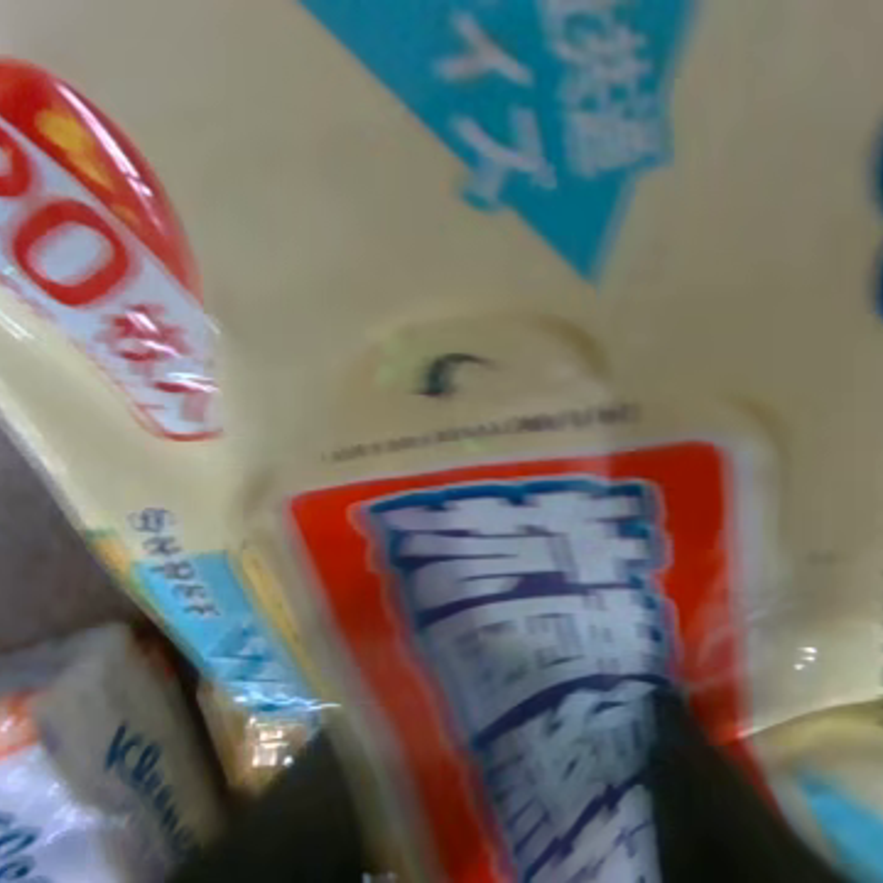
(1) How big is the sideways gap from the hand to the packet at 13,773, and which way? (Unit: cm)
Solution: left: 5.8cm
